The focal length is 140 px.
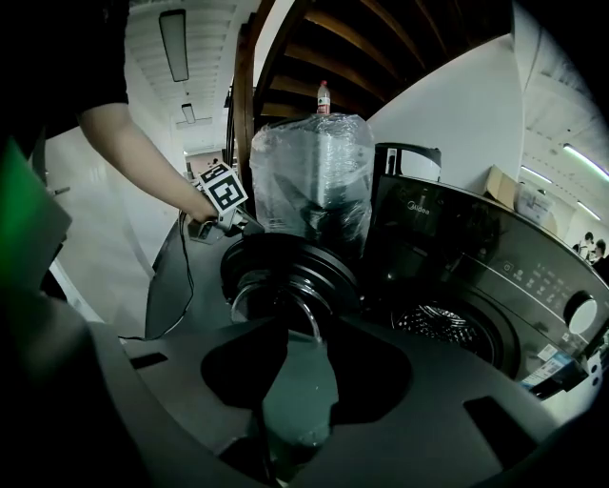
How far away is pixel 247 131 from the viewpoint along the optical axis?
1.030 m

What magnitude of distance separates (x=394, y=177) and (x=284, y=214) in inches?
21.15

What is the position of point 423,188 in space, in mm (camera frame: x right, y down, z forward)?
(220, -105, 216)

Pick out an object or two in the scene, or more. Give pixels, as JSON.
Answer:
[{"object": "open drum", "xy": [457, 329]}, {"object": "door", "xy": [286, 277]}]

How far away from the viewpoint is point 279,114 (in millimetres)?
1029

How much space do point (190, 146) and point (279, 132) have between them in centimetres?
567.2

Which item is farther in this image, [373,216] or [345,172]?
[345,172]

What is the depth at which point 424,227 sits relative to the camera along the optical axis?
232 millimetres

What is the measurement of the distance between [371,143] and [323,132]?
12.99 inches

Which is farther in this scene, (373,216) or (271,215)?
(271,215)

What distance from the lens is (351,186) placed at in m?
0.627

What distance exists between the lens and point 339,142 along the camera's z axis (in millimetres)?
505

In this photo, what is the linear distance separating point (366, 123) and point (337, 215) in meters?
0.502

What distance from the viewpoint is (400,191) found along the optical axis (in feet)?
0.857

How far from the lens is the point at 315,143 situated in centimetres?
49.1

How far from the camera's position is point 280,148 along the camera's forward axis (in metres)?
0.566

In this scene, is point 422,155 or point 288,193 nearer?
point 288,193

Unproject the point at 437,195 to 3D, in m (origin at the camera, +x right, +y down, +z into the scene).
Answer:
(0.234, -0.087, 0.198)
